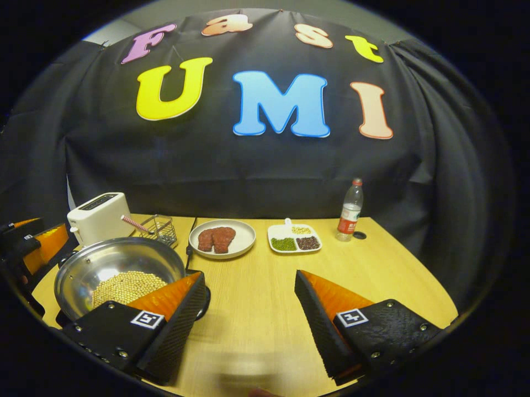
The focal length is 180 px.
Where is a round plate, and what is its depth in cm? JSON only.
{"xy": [243, 241], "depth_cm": 53.2}
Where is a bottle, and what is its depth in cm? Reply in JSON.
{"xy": [354, 196], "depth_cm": 46.0}
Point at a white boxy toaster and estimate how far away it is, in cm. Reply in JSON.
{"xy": [101, 216], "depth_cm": 38.0}
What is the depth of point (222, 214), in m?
0.713
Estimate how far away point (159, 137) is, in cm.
58.8
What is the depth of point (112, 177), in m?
0.639
